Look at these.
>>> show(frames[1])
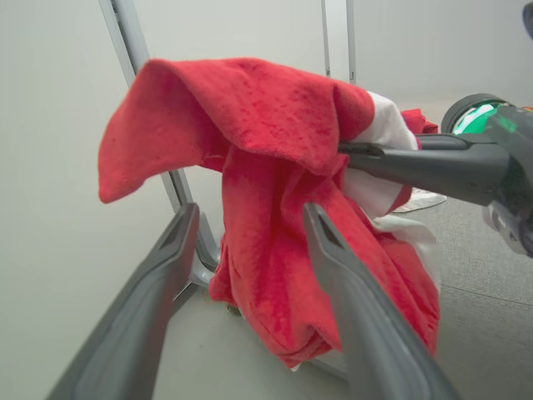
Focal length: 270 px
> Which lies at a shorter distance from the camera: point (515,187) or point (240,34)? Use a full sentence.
Between point (515,187) and point (240,34), the one more in the foreground is point (515,187).
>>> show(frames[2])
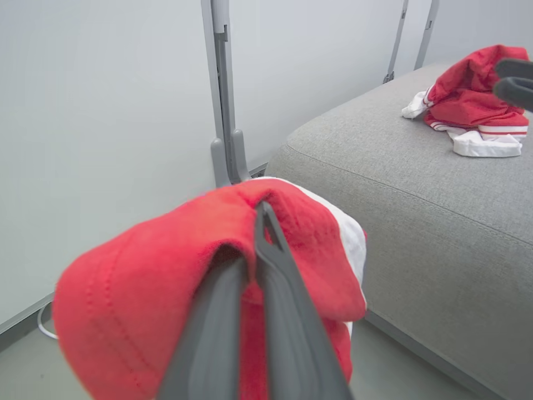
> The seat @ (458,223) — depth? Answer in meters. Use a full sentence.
The distance from the camera to the seat @ (458,223) comes out to 0.326 meters.
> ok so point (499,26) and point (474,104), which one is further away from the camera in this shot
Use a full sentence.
Of point (499,26) and point (474,104), the one sitting further away is point (499,26).
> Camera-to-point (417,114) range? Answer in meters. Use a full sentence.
The z-distance from the camera to point (417,114) is 0.457 meters.
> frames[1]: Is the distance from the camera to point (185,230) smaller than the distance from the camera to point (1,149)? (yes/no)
yes
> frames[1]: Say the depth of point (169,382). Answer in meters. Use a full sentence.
Looking through the camera, point (169,382) is about 0.612 meters away.
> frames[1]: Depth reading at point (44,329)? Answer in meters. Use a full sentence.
The distance between the lens and point (44,329) is 0.486 meters.
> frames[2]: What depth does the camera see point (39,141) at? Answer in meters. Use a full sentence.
From the look of it, point (39,141) is 0.425 meters from the camera.
